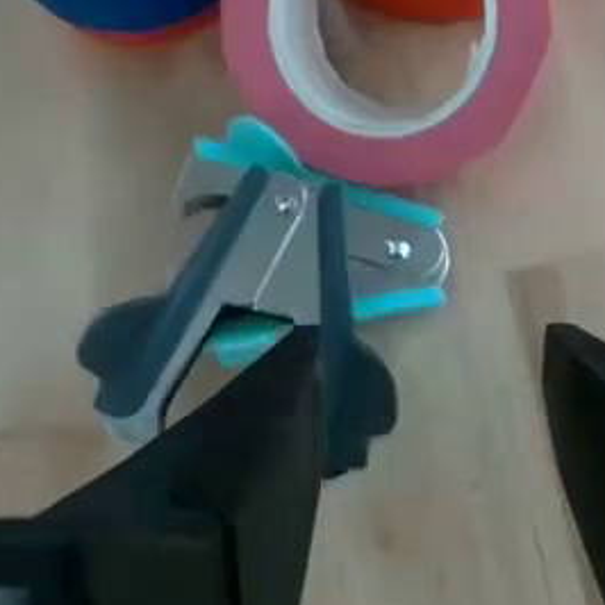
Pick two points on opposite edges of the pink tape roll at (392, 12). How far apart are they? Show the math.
True span ≈ 6.0 cm
Opposite edges: (224, 12), (549, 12)
Span in the image = 549 − 224 = 325 px
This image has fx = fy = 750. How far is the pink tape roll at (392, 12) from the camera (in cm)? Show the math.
Depth = focal length × true span / span in the image = 750 × 6.0 / 325 = 13.8 cm
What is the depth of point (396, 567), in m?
0.143
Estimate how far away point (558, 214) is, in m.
0.160
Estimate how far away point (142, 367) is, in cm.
12.4
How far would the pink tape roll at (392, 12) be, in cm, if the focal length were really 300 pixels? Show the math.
Depth = focal length × true span / span in the image = 300 × 6.0 / 325 = 5.5 cm
